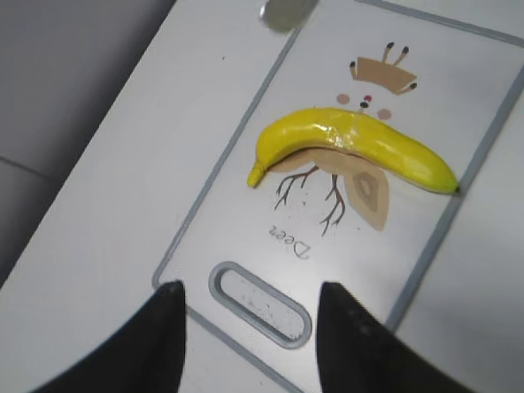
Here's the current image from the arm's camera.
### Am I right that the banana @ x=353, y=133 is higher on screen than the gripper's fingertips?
Yes.

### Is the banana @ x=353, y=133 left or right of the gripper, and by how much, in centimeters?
Roughly 9.3 centimeters right for the banana @ x=353, y=133.

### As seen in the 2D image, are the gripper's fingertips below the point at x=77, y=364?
No.

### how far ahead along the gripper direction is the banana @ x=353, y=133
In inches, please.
Approximately 11.0 inches.

